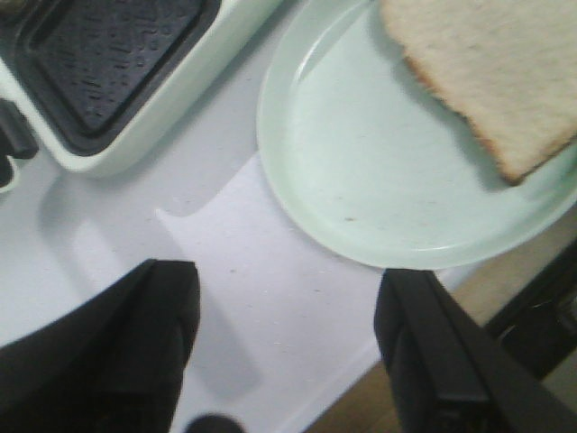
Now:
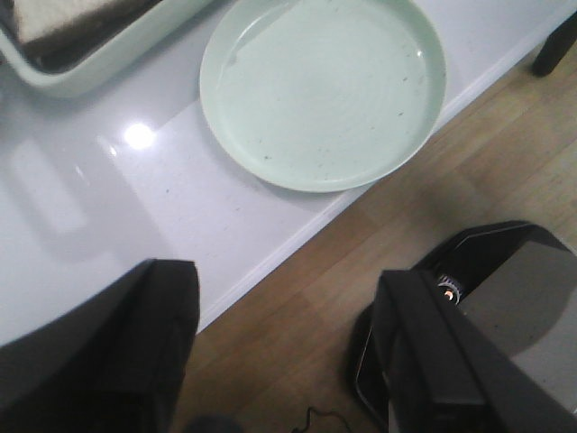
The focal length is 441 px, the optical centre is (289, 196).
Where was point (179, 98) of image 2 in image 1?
[238, 153]
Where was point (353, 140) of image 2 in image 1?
[467, 185]
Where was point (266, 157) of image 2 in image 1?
[348, 218]
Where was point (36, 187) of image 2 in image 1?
[101, 272]
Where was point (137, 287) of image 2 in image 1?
on the gripper
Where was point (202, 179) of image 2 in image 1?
[272, 252]
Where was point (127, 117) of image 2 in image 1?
[184, 183]
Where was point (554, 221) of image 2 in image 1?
out of view
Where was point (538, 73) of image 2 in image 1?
out of view
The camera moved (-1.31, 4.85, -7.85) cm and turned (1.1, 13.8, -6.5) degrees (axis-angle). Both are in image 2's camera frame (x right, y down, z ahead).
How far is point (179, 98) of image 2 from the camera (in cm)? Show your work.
In image 1: (238, 153)
Lens distortion: small
With the camera's turn undone = (238, 153) rotated by (-1.1, -13.8, 6.5) degrees = (131, 147)
Shift in y = 147 − 98 = 49 px
Pixels from centre = 147 − 196 = -49 px
Depth = (focal length × move down − pixels from centre × move ahead) / shift = (441 × 4.85 − (-49) × (-7.85)) / 49 = (2138.85 − 384.65) / 49 = 1754.2 / 49 = 35.8 cm
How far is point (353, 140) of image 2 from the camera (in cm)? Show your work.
In image 1: (467, 185)
Lens distortion: small
With the camera's turn undone = (467, 185) rotated by (-1.1, -13.8, 6.5) degrees = (352, 207)
Shift in y = 207 − 140 = 67 px
Pixels from centre = 207 − 196 = 11 px
Depth = (focal length × move down − pixels from centre × move ahead) / shift = (441 × 4.85 − 11 × (-7.85)) / 67 = (2138.85 − (-86.35)) / 67 = 2225.2 / 67 = 33.2 cm
